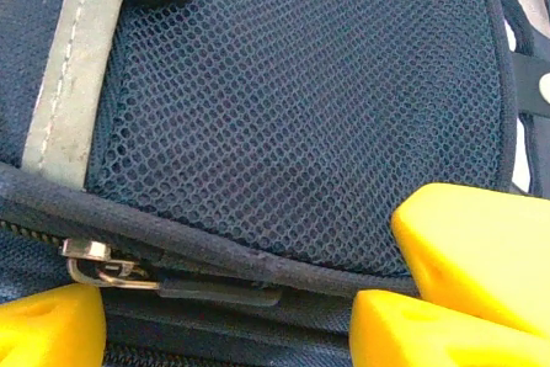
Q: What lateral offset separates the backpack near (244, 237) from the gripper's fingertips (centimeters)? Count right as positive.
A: 0.3
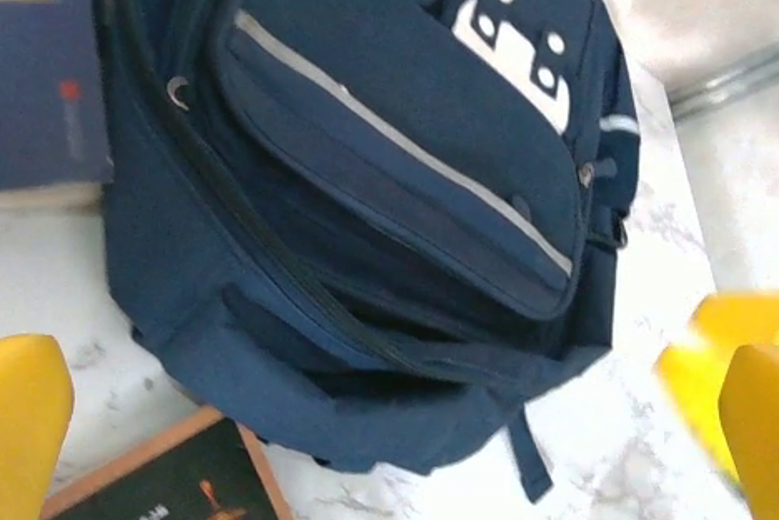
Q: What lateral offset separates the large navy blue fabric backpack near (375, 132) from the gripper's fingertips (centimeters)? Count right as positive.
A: -1.1
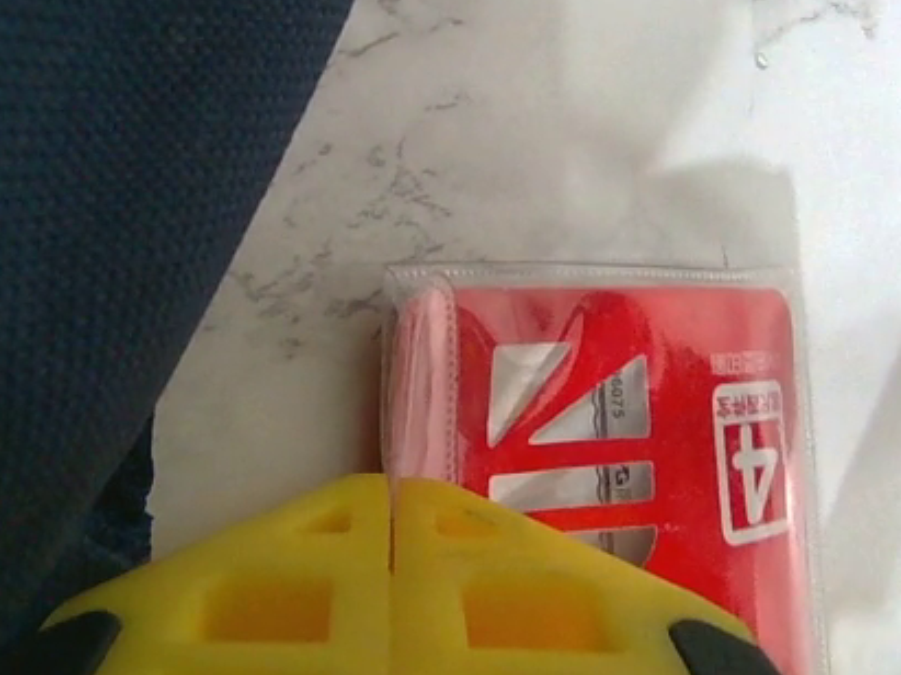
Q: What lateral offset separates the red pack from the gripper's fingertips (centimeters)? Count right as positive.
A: 3.2
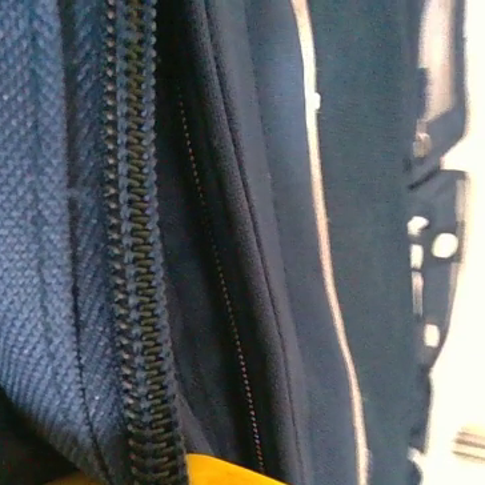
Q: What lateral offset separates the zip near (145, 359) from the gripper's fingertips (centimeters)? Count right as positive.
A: -0.3
